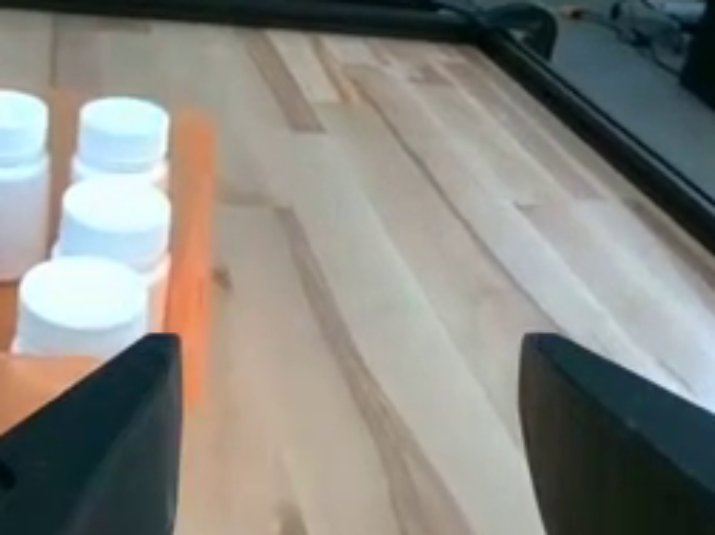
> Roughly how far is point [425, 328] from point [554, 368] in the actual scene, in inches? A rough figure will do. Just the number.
12
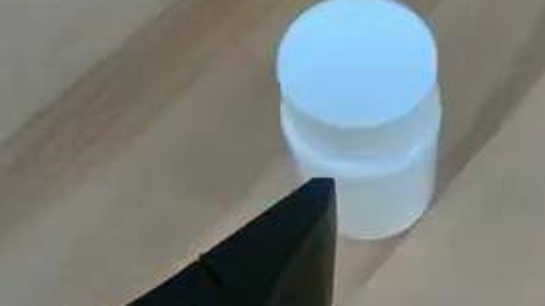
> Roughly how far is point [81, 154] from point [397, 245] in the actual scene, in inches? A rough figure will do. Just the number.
4
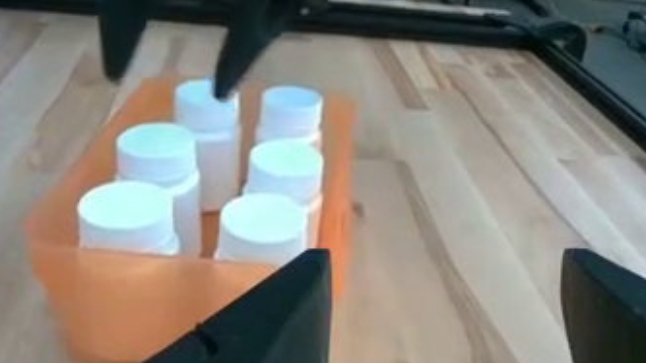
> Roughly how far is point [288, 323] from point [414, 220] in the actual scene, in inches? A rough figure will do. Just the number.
13
